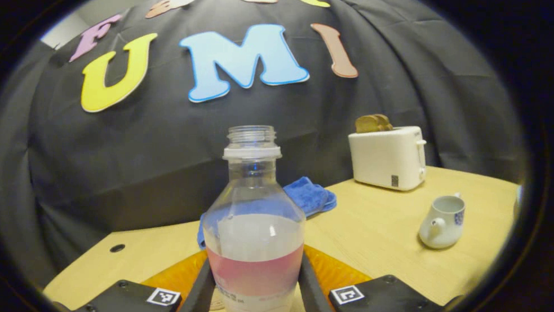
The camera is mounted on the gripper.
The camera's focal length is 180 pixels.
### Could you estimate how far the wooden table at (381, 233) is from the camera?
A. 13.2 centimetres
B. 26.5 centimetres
B. 26.5 centimetres

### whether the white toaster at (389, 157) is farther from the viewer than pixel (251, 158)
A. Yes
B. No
A. Yes

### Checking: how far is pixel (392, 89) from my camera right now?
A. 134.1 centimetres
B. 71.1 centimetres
B. 71.1 centimetres

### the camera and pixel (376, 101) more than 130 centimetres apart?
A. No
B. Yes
A. No

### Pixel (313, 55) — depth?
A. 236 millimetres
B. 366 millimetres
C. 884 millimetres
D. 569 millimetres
D. 569 millimetres

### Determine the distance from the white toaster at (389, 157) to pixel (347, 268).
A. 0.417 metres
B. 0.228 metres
A. 0.417 metres

